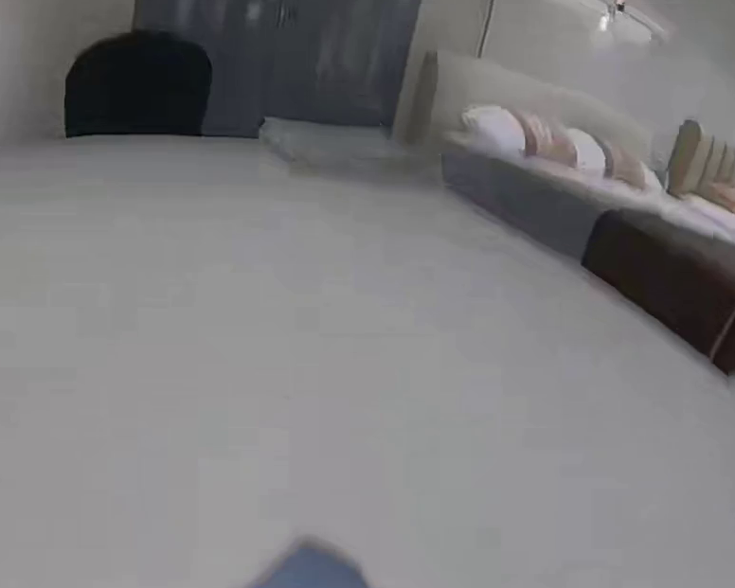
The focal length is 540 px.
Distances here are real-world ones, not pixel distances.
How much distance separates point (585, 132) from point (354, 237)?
3015 millimetres

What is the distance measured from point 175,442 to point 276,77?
272.2 cm

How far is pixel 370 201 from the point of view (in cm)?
87.0

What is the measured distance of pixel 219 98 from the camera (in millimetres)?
2599

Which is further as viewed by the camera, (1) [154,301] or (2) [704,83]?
(2) [704,83]

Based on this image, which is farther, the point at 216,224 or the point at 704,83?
the point at 704,83

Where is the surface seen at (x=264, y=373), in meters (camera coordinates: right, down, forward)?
(-0.068, 0.051, 0.350)

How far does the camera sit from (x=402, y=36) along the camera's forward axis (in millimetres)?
2820

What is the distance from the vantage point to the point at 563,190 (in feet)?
6.531

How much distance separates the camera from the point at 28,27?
79.27 inches

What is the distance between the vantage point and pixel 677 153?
3865mm

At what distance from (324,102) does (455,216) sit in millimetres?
2171

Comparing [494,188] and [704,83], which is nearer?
[494,188]

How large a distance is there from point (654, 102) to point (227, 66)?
300.3 cm

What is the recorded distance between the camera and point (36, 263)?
0.454 metres

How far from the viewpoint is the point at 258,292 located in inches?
18.46

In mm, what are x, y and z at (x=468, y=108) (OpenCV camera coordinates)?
(535, -1038, 2869)

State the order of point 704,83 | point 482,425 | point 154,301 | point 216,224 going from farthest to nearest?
point 704,83
point 216,224
point 154,301
point 482,425

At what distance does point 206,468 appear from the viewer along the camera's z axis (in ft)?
0.851

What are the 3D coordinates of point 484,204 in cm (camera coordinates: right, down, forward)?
(53.0, -42.8, 245.5)

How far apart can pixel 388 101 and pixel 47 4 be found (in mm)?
1835

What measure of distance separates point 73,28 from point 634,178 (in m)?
3.100

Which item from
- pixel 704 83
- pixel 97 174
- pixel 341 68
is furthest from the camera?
pixel 704 83
